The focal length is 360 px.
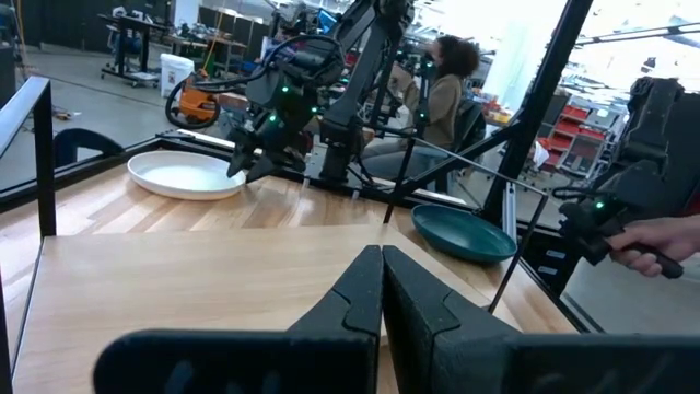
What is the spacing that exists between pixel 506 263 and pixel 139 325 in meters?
0.571

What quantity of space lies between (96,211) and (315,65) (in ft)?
1.212

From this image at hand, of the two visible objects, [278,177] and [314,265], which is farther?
[278,177]

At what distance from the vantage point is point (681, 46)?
372.9cm

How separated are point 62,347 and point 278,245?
0.210 m

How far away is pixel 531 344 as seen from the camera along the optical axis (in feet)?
0.115

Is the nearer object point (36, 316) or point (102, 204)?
point (36, 316)

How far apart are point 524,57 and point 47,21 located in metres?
6.456

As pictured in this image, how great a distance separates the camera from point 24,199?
429mm

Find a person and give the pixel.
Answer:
[444, 93]

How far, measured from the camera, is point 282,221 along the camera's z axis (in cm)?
56.7

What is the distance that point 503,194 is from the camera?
0.760 m

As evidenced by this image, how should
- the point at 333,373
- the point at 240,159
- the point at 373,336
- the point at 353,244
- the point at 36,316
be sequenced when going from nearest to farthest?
the point at 333,373 → the point at 373,336 → the point at 36,316 → the point at 353,244 → the point at 240,159

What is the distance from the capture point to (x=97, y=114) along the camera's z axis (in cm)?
351.2

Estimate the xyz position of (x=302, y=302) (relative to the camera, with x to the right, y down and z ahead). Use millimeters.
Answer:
(-46, 94, 325)

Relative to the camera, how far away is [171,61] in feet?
14.899

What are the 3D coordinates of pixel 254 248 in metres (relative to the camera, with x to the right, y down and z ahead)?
(-0.107, 0.054, 0.386)

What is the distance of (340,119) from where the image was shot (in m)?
0.705
